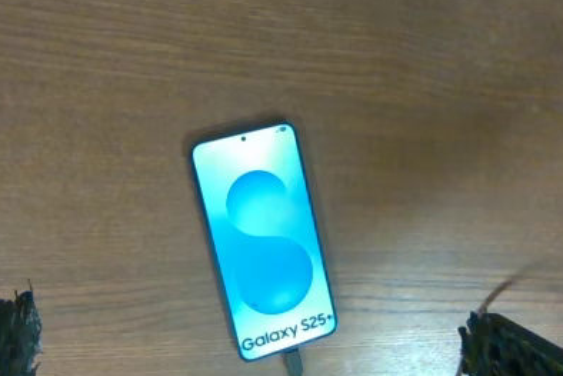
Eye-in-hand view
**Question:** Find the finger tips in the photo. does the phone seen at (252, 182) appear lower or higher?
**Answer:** Higher

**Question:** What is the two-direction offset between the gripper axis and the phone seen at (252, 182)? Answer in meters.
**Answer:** Left 0.006 m; down 0.074 m

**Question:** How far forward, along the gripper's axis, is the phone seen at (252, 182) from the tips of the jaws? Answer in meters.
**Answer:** Approximately 0.210 m

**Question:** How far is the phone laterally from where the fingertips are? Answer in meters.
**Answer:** Left 0.006 m

